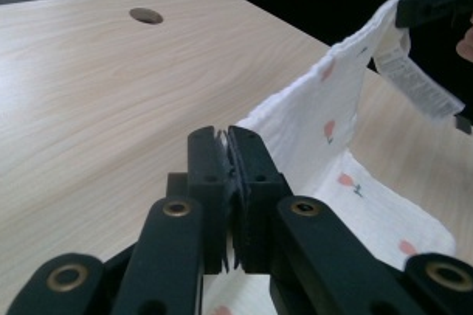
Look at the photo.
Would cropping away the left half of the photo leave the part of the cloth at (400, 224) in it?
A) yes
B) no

A

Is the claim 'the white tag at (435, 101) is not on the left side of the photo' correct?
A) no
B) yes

B

